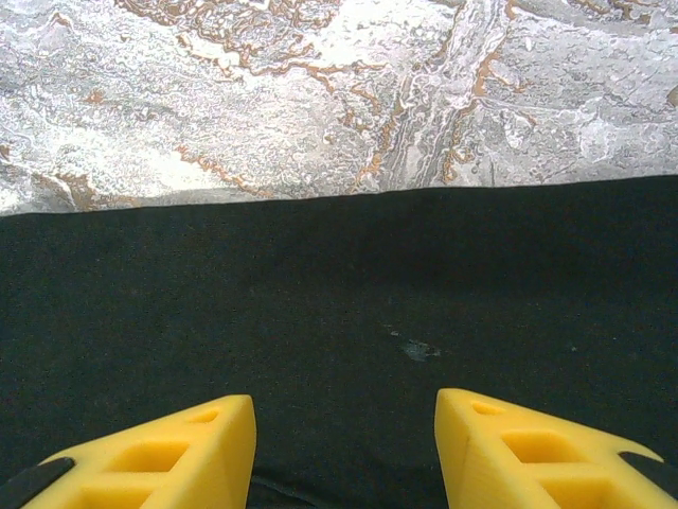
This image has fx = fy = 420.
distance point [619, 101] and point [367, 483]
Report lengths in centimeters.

16.9

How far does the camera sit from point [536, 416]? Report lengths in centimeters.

7.5

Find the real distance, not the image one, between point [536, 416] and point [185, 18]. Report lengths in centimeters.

19.2

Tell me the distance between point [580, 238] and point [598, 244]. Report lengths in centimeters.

0.7

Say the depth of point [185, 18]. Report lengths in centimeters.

17.4

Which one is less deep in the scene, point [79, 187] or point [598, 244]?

point [598, 244]

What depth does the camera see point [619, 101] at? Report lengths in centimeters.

15.5

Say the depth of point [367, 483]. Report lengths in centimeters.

14.7

